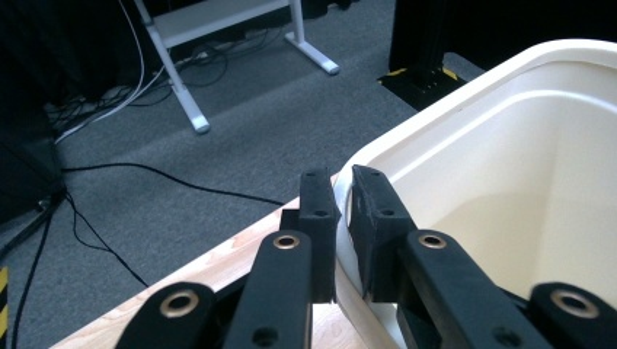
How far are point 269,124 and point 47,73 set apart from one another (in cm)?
113.2

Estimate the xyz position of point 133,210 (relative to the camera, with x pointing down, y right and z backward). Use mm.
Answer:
(137, -699, -1247)

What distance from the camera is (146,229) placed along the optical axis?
118.9cm

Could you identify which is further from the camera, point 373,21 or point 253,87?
point 373,21

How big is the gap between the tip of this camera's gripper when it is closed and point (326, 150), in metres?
1.249

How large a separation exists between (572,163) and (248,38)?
206.5 cm

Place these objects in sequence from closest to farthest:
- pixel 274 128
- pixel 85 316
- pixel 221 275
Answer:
pixel 221 275 → pixel 85 316 → pixel 274 128

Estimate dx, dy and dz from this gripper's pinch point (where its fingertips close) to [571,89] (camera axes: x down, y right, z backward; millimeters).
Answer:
(-57, 142, -68)

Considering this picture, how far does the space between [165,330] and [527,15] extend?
1.481 m

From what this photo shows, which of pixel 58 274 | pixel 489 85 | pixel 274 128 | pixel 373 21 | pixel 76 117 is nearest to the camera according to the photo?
pixel 489 85

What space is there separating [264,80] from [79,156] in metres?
0.960

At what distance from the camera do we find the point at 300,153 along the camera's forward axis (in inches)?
53.40

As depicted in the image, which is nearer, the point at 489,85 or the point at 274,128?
the point at 489,85

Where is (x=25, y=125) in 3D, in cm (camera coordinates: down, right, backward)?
(-19.7, -112.4, -124.2)

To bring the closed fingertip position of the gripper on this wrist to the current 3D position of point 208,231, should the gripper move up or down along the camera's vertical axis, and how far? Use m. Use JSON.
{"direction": "down", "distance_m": 0.200}

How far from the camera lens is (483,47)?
137.5 cm

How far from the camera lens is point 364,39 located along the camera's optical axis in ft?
6.167

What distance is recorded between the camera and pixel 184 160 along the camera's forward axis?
1388 millimetres

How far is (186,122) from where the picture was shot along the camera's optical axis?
1.540 metres

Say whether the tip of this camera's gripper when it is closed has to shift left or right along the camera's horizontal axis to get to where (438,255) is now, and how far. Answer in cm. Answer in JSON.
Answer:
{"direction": "right", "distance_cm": 1.8}

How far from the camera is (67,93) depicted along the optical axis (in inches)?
65.42

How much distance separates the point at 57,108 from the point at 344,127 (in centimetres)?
150.8

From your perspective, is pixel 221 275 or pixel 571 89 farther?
pixel 221 275

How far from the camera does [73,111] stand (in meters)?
1.661

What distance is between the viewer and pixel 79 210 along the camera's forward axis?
49.88 inches

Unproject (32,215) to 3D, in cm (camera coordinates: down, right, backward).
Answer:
(16.1, -110.0, -124.6)

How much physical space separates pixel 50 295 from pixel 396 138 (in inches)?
53.29
